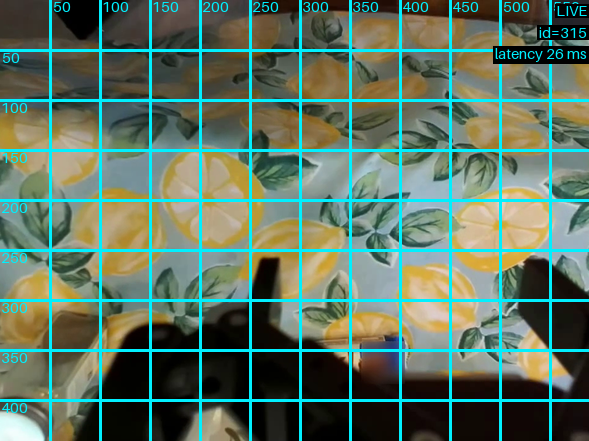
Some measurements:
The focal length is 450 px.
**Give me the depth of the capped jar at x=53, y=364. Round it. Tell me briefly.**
The depth is 34 centimeters.

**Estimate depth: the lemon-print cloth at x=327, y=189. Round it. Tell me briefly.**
Its depth is about 34 centimeters.

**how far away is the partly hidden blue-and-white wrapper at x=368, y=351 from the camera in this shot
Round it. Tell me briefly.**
Estimated at 38 centimeters.

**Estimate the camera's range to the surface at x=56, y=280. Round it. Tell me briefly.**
Estimated at 37 centimeters.

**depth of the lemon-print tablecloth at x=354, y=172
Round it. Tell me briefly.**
Somewhere near 34 centimeters.

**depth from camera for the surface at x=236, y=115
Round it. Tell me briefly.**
37 centimeters.

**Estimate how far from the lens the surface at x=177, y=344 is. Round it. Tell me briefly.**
I'd estimate 11 centimeters.

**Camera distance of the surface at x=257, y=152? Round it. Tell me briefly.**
I'd say 33 centimeters.

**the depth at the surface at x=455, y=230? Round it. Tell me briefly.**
About 35 centimeters from the camera.

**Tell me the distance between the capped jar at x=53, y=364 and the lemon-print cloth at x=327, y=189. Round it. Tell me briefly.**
Just about 24 centimeters.

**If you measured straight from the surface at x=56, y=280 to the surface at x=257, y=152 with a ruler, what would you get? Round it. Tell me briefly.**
Approximately 19 centimeters.

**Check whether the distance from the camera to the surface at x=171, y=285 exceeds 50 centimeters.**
no

